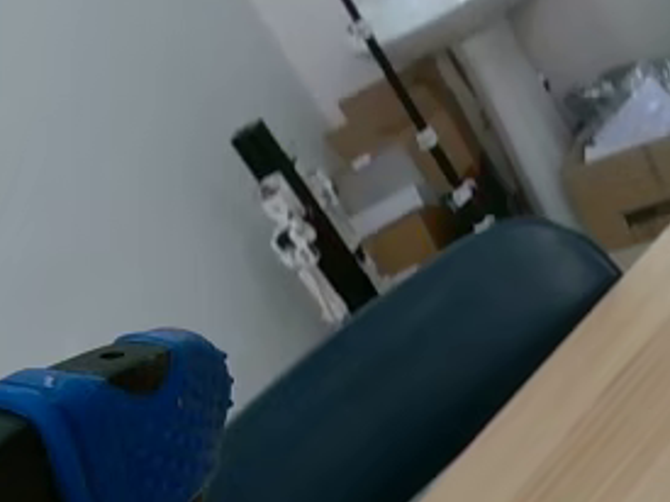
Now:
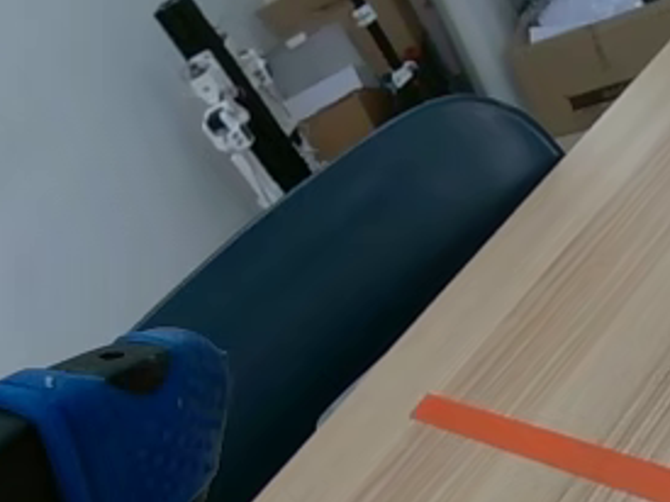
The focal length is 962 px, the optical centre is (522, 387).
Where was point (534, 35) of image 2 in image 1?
[589, 154]
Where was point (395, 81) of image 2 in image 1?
[456, 200]
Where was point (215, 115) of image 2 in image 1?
[284, 234]
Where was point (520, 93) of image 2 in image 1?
[575, 210]
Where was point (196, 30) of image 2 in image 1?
[268, 154]
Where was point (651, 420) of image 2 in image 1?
out of view
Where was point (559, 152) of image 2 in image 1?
[616, 271]
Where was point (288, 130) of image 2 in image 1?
[353, 247]
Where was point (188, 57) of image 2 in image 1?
[260, 179]
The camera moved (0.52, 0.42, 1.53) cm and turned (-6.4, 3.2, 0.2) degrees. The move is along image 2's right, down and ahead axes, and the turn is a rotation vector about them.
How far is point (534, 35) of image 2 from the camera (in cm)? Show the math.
Match in image 1: (589, 154)
Lens distortion: small
Corrected for the turn = (589, 154) rotated by (6.4, -3.2, -0.2) degrees = (535, 37)
Parallax in y = 37 - 35 = 2 px, too small to triangulate
Depth: about 242.0 cm
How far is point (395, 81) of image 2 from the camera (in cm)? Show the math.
Match in image 1: (456, 200)
Lens distortion: small
Corrected for the turn = (456, 200) rotated by (6.4, -3.2, -0.2) degrees = (398, 84)
Parallax in x = 398 - 395 = 3 px, too small to triangulate
Depth: about 230.4 cm
